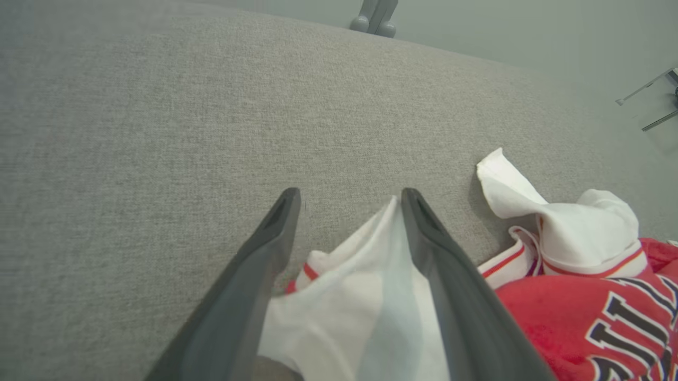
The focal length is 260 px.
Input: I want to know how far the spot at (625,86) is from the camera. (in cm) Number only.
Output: 87.0
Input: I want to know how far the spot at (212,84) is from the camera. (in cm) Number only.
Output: 16.8
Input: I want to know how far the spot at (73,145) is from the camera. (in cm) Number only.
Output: 12.4
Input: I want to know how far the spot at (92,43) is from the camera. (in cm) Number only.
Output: 15.8
